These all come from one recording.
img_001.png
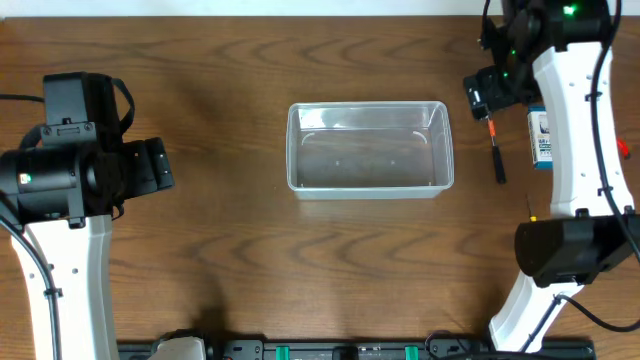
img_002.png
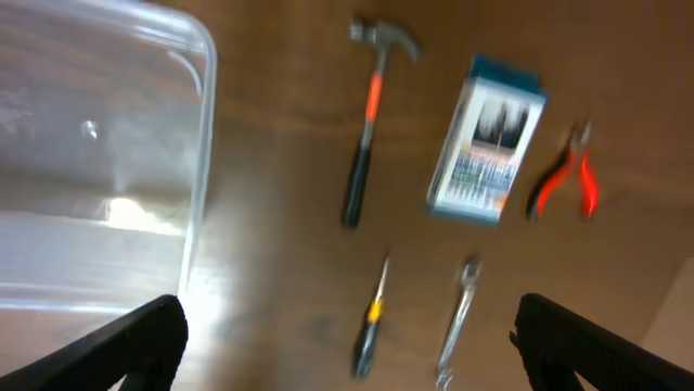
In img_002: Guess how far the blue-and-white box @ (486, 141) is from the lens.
The camera is 32.5 centimetres from the blue-and-white box @ (486, 141).
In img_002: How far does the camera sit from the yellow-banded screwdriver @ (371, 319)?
Close to 37.1 centimetres.
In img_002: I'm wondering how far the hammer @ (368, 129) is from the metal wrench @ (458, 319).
24.5 centimetres or so.
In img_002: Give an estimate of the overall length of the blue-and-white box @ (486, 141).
15.2 centimetres or so.
